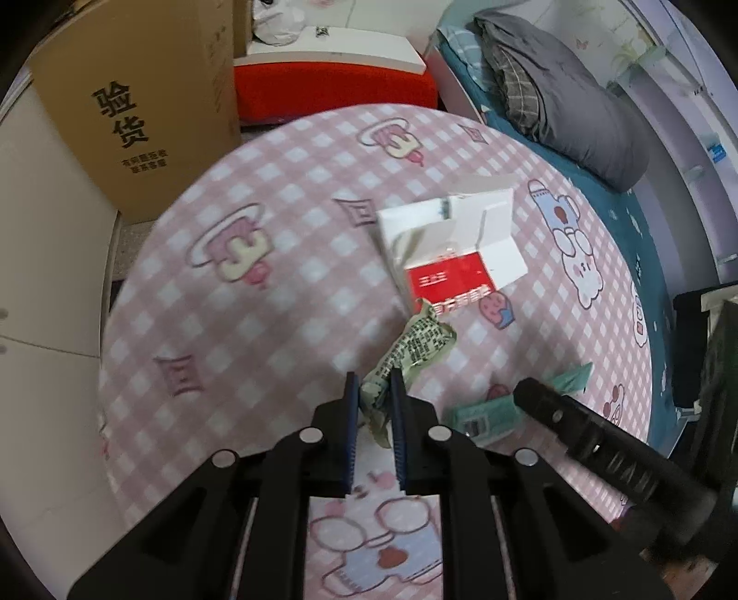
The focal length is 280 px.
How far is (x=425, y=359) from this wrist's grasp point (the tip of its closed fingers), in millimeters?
28

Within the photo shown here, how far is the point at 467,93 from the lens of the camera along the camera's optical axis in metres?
0.75

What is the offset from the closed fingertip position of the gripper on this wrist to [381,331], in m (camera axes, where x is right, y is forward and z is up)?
(0.006, 0.028, 0.022)

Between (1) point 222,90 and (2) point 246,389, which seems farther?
(1) point 222,90

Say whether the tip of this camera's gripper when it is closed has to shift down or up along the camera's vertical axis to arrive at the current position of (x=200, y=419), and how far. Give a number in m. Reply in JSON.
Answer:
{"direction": "down", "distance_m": 0.024}

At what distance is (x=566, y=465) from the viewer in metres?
0.17

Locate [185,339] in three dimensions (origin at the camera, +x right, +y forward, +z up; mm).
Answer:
(-101, 129, -17)

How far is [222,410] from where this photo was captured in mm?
127

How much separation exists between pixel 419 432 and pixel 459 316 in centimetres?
10.9

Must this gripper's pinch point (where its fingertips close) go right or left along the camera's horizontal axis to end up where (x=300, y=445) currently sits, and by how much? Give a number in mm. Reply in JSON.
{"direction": "left", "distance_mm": 19}

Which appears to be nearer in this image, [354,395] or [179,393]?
[354,395]

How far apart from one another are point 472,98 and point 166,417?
1104 millimetres

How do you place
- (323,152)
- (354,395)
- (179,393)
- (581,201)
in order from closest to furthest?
(354,395) → (179,393) → (323,152) → (581,201)

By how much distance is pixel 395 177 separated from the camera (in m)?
0.19

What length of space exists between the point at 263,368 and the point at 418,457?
3.85 inches

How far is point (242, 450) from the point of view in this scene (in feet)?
0.41

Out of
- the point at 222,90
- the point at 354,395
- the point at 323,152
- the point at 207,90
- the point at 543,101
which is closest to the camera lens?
the point at 354,395

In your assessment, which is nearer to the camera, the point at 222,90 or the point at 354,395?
the point at 354,395

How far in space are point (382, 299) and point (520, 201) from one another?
167mm

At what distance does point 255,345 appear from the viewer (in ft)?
0.46

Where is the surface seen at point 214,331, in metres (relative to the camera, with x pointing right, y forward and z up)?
(-0.084, 0.135, -0.012)

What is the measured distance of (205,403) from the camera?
0.12 m

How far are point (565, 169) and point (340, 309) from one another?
1.06 m

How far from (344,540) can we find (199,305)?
0.16 meters

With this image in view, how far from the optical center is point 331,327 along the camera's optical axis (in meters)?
0.15

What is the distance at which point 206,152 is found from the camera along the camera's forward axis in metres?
0.58

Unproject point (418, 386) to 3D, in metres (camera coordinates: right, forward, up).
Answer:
(0.027, 0.157, -0.044)
